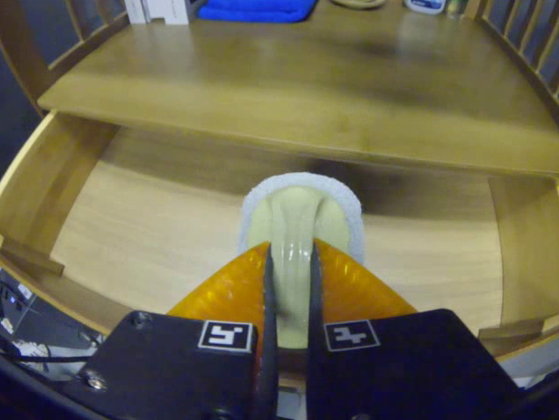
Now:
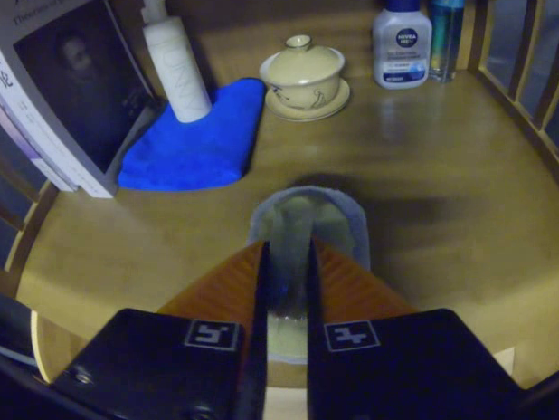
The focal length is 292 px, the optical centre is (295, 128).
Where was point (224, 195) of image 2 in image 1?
[285, 28]
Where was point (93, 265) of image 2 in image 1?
[153, 58]
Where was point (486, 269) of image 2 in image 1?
[469, 96]
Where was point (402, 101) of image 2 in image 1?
[420, 21]
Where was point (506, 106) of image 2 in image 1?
[495, 38]
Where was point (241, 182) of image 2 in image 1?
[298, 25]
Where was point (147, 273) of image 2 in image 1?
[210, 58]
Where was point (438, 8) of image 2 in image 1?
out of view
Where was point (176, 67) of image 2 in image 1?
out of view
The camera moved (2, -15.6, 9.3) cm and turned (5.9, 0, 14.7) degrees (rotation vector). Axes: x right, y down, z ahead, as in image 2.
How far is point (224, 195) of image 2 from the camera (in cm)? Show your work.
Match in image 1: (285, 28)
Lens distortion: too large to triangulate
Depth ≈ 23.5 cm
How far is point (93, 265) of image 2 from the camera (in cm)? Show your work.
Match in image 1: (153, 58)
Lens distortion: too large to triangulate
Depth ≈ 18.2 cm
